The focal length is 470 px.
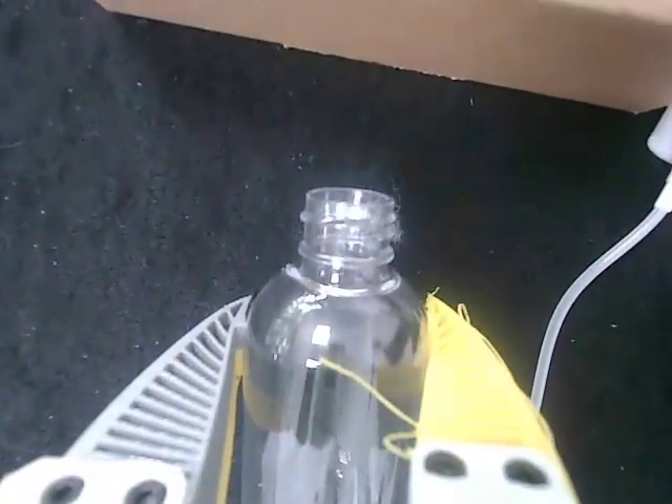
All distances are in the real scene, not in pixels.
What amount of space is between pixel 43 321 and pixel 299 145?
0.099m

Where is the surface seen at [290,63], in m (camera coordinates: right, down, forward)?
(-0.015, -0.061, 0.153)

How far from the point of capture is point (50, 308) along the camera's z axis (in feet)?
0.499

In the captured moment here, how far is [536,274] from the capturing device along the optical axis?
0.151 meters

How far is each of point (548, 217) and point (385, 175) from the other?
53mm

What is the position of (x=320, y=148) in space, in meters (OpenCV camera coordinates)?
(-0.005, -0.034, 0.152)

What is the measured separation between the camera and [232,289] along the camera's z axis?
5.97 inches

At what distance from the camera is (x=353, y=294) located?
0.107m

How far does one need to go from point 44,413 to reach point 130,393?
8.3 cm

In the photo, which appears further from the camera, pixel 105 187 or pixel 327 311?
pixel 105 187

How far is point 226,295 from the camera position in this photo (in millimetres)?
152

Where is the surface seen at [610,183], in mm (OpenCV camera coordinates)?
(87, -23, 152)

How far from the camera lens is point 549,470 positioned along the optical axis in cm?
7.4

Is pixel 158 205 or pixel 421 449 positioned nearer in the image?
pixel 421 449

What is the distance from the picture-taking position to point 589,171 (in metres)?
0.152

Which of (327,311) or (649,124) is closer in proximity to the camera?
(327,311)

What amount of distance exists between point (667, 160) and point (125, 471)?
0.548 feet

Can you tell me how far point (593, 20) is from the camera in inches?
3.87

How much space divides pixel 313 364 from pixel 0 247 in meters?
0.117

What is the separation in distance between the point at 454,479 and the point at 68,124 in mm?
151

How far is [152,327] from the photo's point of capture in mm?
152
